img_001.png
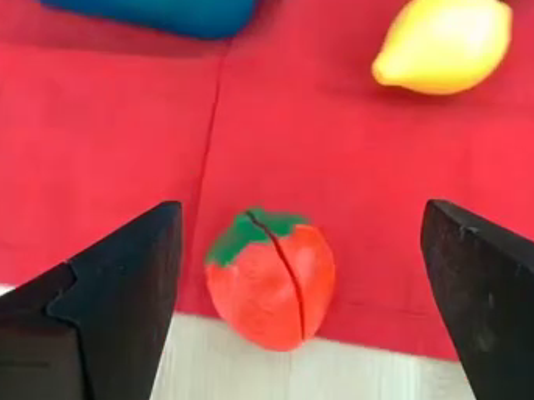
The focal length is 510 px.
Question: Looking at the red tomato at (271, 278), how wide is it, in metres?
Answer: 0.04

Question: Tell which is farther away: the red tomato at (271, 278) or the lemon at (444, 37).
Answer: lemon

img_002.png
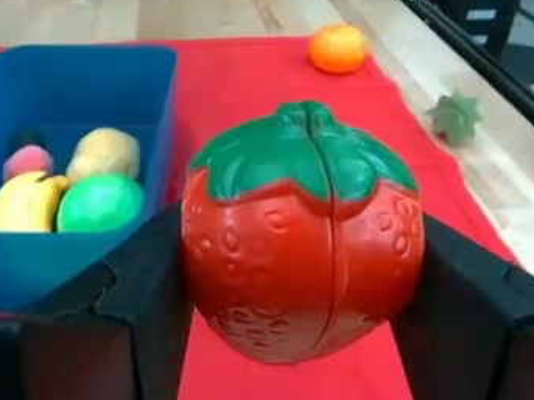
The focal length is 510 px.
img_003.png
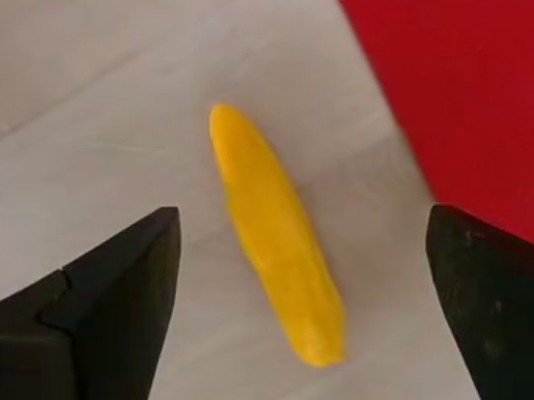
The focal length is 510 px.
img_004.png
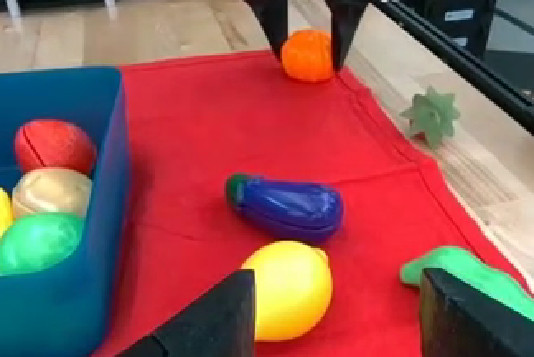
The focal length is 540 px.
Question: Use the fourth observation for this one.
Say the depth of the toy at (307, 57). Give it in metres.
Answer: 0.45

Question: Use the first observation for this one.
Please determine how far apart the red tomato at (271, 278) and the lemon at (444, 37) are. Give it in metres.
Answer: 0.11

